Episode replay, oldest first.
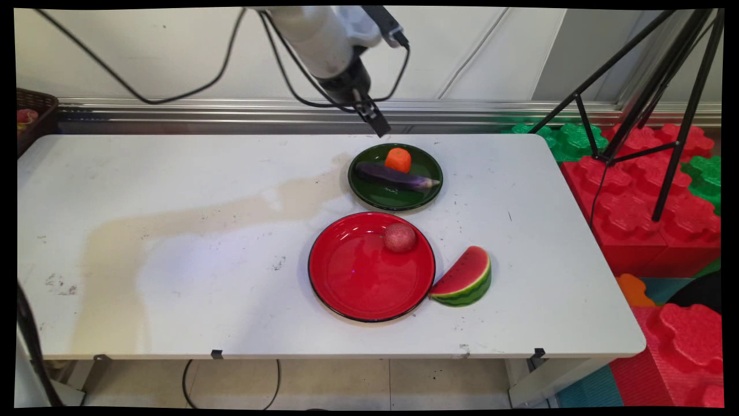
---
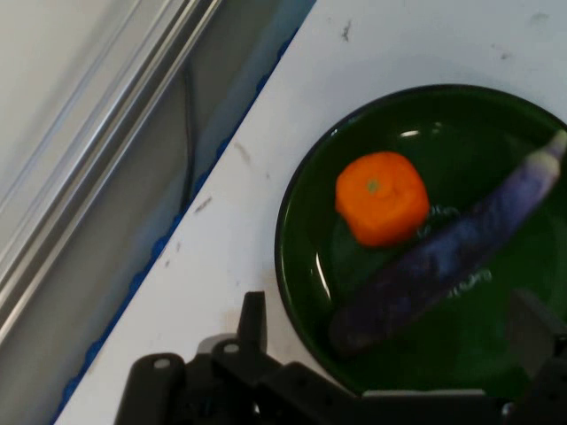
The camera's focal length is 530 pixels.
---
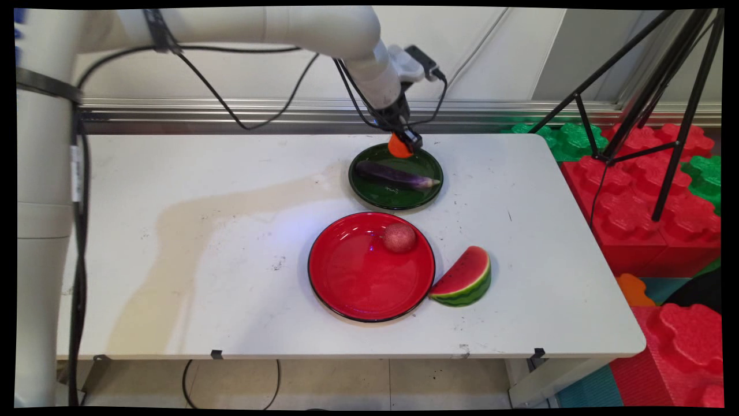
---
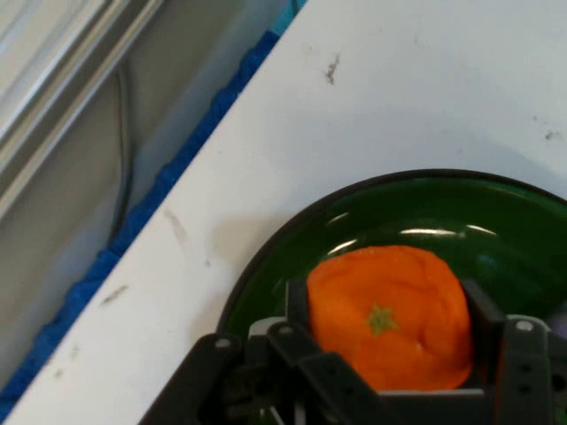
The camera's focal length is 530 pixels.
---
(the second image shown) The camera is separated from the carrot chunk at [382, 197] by 13.8 in.
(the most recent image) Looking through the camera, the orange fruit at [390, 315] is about 6.1 in away.
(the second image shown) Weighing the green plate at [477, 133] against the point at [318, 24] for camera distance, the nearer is the green plate at [477, 133].
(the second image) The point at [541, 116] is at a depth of 14.0 in.
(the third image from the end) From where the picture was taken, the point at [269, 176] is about 16.8 in away.
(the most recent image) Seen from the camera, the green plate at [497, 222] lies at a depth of 10.5 in.
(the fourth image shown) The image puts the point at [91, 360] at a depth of 11.9 in.
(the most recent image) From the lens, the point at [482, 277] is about 10.7 in away.
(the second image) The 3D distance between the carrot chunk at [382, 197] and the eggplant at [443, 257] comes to 2.1 in.
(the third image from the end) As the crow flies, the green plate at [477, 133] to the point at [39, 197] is 14.3 in.
